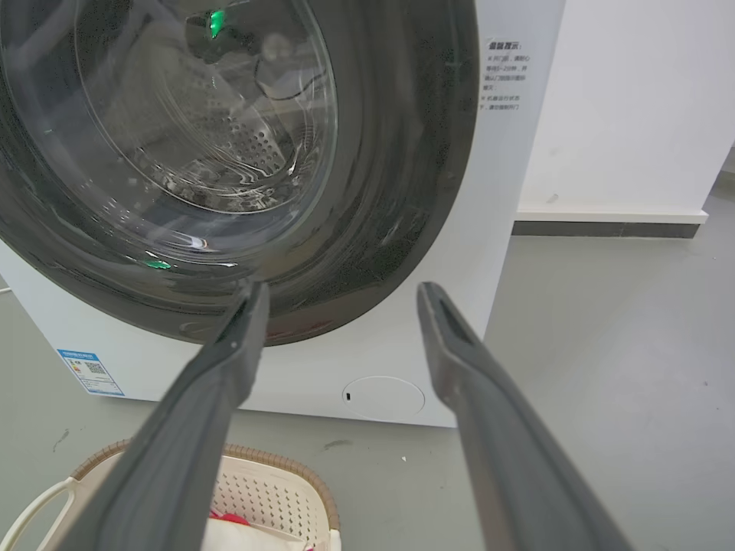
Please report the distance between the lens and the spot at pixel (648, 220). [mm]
About 891 millimetres
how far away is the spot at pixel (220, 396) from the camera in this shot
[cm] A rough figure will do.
About 8 centimetres
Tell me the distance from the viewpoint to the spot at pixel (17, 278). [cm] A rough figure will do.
About 44 centimetres
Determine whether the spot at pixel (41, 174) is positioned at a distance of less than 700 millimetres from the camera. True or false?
True
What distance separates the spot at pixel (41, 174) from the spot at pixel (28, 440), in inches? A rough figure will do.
About 19 inches
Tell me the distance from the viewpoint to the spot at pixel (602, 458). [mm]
About 536 millimetres
